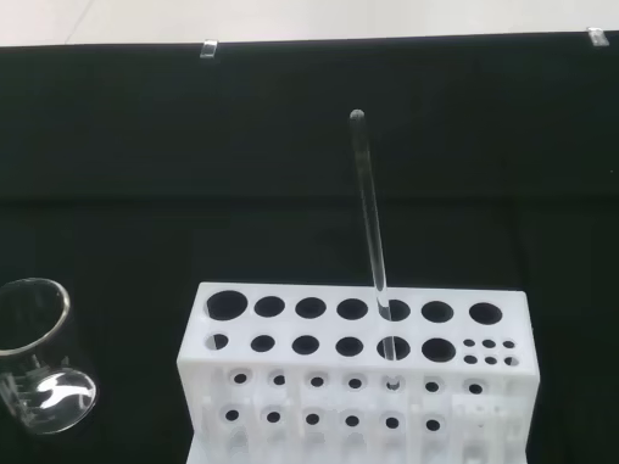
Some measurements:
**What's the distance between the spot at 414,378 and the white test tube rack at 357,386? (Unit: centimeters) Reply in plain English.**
Straight-line distance, the spot at 414,378 to the white test tube rack at 357,386: 3.8 cm.

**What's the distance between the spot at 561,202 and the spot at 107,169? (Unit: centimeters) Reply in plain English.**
Straight-line distance, the spot at 561,202 to the spot at 107,169: 46.0 cm.

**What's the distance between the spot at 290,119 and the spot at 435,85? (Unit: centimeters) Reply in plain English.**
Straight-line distance, the spot at 290,119 to the spot at 435,85: 18.0 cm.

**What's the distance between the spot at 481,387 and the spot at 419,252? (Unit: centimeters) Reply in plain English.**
Straight-line distance, the spot at 481,387 to the spot at 419,252: 21.1 cm.

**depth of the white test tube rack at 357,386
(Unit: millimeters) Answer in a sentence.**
The range from the camera to the white test tube rack at 357,386 is 483 mm.

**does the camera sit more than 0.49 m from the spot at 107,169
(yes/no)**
Yes

